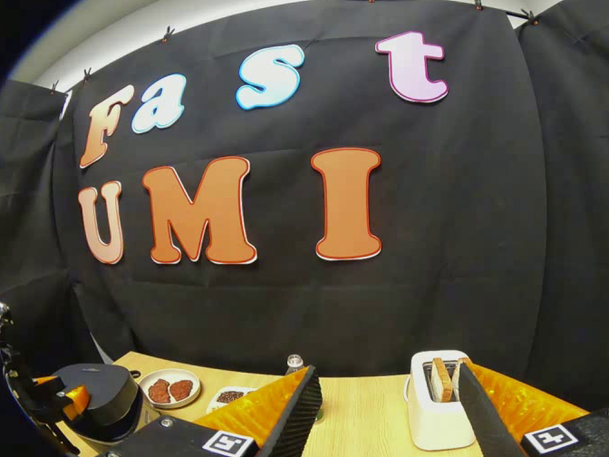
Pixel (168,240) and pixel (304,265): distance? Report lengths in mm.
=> 431 millimetres
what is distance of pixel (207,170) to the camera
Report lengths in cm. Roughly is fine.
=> 75 centimetres
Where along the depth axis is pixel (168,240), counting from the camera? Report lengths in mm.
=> 804 millimetres
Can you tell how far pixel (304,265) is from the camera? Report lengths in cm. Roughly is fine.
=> 72 centimetres
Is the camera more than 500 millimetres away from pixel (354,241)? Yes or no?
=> Yes
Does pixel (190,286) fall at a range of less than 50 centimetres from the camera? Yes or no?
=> No
